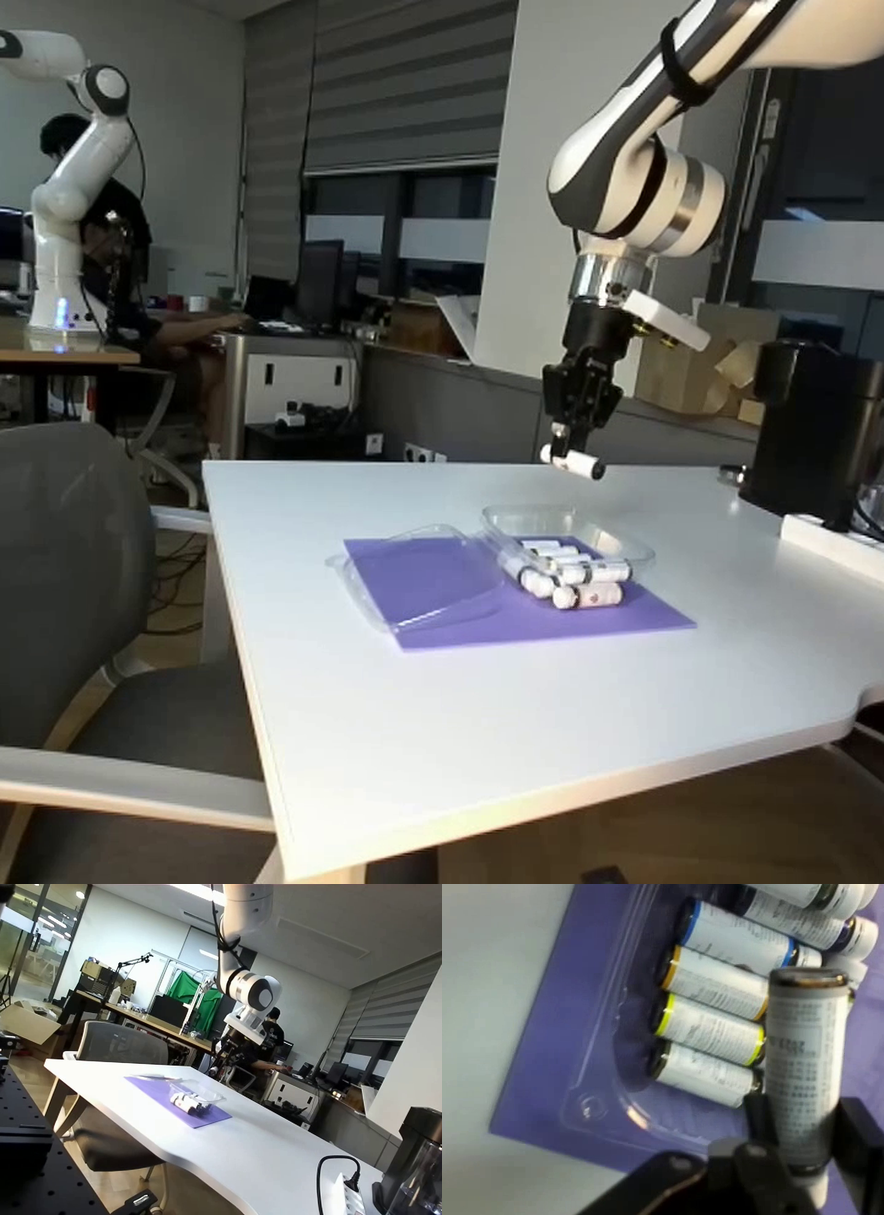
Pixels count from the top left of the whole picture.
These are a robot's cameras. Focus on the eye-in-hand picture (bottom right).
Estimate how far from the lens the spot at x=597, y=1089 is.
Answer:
300 millimeters
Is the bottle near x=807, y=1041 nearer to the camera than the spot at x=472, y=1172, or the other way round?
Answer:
the bottle near x=807, y=1041
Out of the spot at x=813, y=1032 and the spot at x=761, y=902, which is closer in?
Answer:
the spot at x=813, y=1032
